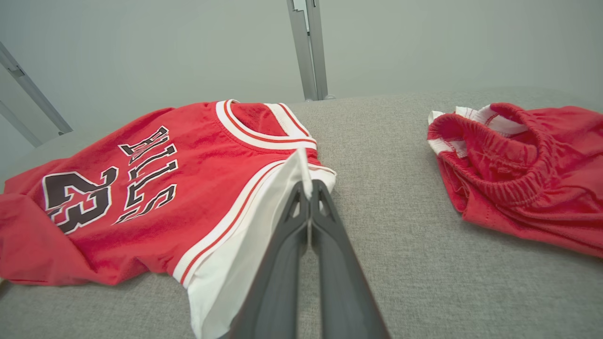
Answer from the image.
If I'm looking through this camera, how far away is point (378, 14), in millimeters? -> Around 471 millimeters
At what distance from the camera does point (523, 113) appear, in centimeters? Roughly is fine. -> Around 17 centimeters
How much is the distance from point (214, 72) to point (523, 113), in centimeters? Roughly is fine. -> Around 59 centimeters
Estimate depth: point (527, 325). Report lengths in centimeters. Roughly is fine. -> Around 12 centimeters
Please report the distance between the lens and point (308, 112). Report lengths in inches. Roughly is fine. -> Around 13 inches
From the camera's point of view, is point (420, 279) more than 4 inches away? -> Yes
